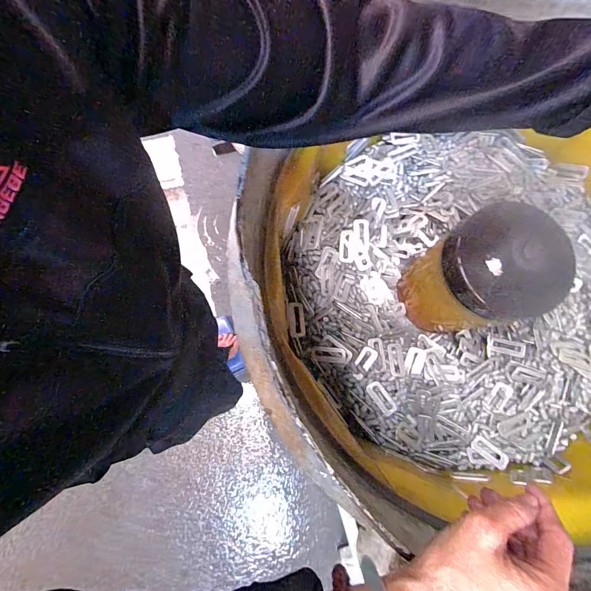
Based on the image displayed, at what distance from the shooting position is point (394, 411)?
550mm

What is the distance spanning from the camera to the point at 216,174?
1.654 metres

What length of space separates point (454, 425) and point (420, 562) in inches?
15.21

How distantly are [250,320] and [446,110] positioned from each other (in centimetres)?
27.8

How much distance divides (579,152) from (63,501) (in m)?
2.067

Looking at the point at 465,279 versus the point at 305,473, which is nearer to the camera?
the point at 465,279

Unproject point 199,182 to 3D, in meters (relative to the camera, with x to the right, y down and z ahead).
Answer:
(-0.483, -0.570, 1.648)

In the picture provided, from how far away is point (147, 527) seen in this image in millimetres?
1365

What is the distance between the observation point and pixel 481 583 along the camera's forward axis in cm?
20.1

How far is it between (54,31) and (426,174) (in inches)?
23.69

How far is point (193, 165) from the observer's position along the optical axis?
1.680 metres

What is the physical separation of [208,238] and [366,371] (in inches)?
50.04

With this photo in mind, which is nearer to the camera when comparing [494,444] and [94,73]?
[94,73]

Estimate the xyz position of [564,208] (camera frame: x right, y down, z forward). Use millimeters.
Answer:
(509, -164, 620)

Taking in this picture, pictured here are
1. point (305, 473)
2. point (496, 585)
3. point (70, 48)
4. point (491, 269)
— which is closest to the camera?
point (70, 48)

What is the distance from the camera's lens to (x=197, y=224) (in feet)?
5.374

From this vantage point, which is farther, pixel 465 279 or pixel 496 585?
pixel 465 279

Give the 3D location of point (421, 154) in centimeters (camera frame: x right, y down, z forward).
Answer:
(24.7, -27.7, 64.3)

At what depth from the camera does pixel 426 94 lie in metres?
0.242

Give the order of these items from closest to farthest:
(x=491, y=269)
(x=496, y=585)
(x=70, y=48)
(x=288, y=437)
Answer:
(x=70, y=48), (x=496, y=585), (x=288, y=437), (x=491, y=269)

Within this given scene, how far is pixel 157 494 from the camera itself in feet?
4.672

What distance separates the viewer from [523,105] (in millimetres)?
258

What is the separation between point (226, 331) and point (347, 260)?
0.891 metres
